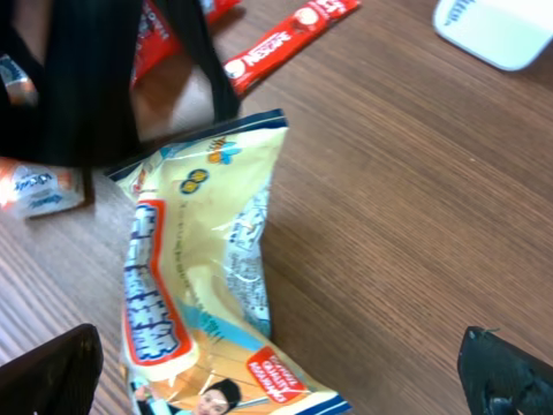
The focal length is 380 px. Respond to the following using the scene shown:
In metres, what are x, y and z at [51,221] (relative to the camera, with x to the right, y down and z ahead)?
(-0.174, 0.011, 0.289)

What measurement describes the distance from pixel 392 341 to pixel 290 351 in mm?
69

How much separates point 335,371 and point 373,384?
2.6cm

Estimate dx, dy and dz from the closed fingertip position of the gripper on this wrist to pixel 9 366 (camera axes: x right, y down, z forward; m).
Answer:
(-0.051, -0.005, -0.025)

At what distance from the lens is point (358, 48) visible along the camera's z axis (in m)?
0.331

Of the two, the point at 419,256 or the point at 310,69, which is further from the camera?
the point at 310,69

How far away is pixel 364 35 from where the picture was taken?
13.20 inches

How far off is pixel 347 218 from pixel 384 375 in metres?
0.110

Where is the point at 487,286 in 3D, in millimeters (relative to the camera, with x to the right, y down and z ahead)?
(149, 56, 260)

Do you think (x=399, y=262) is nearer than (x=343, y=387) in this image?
No

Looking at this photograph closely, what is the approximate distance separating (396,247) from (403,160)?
0.071 metres

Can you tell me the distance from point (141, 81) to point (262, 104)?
110 mm

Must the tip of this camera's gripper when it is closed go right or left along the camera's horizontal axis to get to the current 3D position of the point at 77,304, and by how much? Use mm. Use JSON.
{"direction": "left", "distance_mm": 143}

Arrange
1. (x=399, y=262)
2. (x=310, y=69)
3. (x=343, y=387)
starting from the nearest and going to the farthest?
(x=343, y=387), (x=399, y=262), (x=310, y=69)

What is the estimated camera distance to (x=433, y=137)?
0.299 meters

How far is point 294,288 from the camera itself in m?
0.265

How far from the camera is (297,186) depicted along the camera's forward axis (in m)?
0.290

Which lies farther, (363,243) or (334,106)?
(334,106)

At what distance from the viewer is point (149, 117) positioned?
1.038 ft

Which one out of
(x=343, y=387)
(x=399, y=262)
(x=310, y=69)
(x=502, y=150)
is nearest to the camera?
(x=343, y=387)

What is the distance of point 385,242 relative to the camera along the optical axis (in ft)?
0.896

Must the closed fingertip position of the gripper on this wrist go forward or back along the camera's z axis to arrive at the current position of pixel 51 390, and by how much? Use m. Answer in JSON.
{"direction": "back", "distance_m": 0.018}

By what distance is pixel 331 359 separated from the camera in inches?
9.79

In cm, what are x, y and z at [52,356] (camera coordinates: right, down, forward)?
(-4.6, 3.0, 7.6)

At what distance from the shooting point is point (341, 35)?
336mm

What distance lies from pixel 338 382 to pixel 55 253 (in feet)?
0.737

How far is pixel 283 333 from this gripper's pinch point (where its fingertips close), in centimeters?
16.9
